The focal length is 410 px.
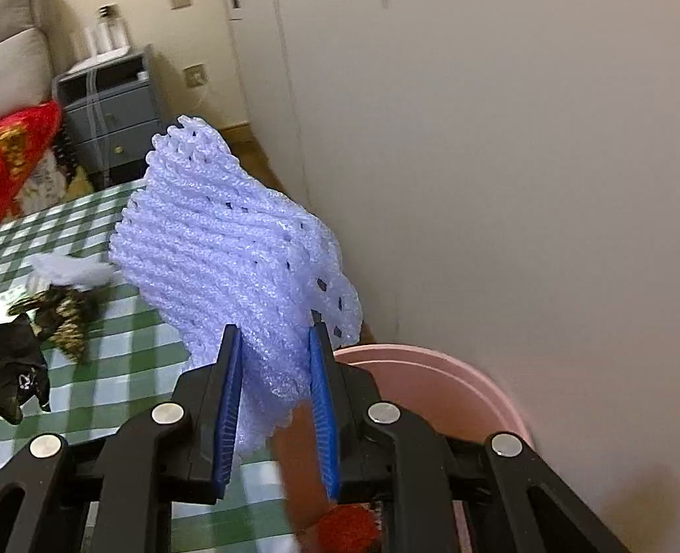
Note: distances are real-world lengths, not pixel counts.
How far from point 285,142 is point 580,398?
2.946ft

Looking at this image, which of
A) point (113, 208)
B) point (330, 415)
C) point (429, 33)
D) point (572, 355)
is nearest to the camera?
point (330, 415)

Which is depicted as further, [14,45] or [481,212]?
[14,45]

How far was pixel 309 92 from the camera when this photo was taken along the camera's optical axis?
0.639 metres

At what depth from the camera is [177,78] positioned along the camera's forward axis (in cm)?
139.7

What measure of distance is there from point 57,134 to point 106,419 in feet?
3.676

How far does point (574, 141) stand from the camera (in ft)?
0.618

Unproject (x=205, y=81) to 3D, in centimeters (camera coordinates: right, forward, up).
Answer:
(-53.3, 145.3, 79.6)

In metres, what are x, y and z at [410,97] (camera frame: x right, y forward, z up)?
(0.068, 0.339, 0.159)

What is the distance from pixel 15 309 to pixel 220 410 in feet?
1.321

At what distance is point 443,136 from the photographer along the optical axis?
0.313 metres

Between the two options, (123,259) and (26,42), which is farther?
(26,42)

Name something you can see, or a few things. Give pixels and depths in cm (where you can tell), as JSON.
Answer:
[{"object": "pale purple foam net", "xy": [221, 256]}, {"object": "pink bin", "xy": [445, 368], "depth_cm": 36.2}]

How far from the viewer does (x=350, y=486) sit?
6.8cm

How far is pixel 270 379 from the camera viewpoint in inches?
4.40

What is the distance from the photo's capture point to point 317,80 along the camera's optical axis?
577mm

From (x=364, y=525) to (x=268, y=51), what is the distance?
3.079 ft

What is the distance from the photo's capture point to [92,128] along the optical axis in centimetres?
107.8
